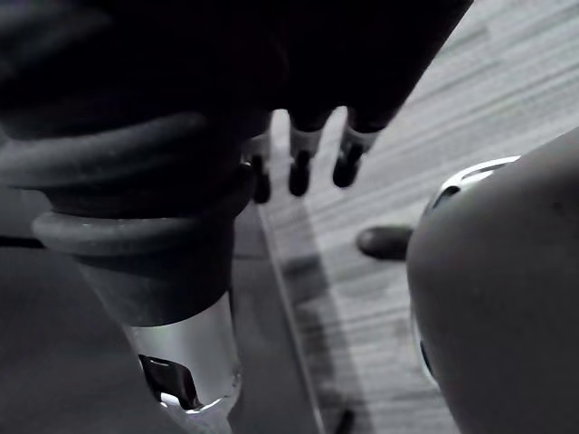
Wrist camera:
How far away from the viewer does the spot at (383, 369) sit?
roughly 524 mm
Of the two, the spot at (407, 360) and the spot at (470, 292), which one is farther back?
the spot at (407, 360)
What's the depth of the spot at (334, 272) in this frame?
roughly 571 mm
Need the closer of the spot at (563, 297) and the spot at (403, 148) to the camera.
the spot at (563, 297)
